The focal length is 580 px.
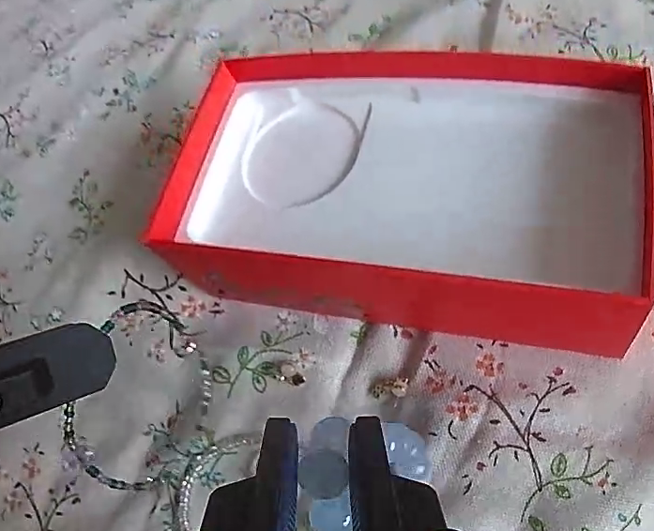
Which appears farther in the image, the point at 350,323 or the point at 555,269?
the point at 350,323

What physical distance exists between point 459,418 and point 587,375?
2.01 inches

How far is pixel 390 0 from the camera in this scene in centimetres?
33.4

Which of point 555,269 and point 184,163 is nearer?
point 555,269

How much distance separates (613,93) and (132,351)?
0.757 feet

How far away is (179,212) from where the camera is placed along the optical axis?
228 mm

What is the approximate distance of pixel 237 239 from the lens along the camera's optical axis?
0.745ft

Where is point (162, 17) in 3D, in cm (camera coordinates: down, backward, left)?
(-18.1, -38.2, 11.9)

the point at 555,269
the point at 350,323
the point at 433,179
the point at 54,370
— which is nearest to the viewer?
the point at 54,370

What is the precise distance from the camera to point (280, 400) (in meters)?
0.229

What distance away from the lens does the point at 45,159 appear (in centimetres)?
32.8

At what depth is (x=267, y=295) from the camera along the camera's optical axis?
0.777 ft

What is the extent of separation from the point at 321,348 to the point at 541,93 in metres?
0.134

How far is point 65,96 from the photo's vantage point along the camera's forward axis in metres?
0.356

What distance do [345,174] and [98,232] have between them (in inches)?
5.63

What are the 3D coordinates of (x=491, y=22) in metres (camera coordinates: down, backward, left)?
(-0.134, -0.288, -0.090)

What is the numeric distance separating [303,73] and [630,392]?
0.184m

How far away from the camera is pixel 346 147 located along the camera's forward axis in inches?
9.07

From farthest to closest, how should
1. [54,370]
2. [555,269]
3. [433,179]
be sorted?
1. [433,179]
2. [555,269]
3. [54,370]

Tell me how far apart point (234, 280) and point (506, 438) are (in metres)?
0.121

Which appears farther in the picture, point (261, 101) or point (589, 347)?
point (261, 101)

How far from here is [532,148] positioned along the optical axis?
198 mm

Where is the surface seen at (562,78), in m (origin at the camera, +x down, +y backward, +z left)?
(-0.071, -0.196, -0.088)
